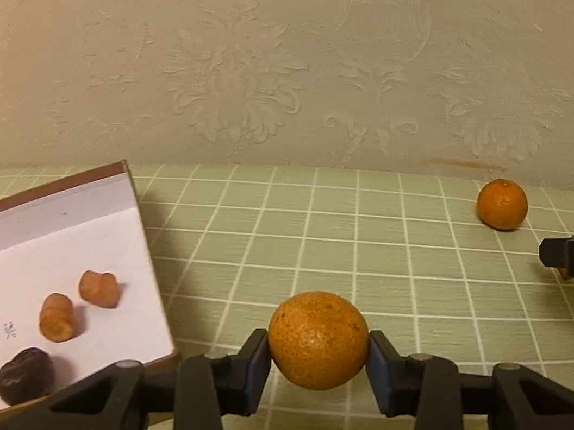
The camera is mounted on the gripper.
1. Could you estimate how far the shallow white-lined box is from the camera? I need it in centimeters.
28.9
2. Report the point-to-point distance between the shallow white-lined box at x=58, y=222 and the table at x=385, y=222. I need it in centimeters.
27.0
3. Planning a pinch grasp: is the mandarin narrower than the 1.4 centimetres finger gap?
No.
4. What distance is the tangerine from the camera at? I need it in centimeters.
29.3
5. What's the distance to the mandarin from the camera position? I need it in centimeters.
13.3
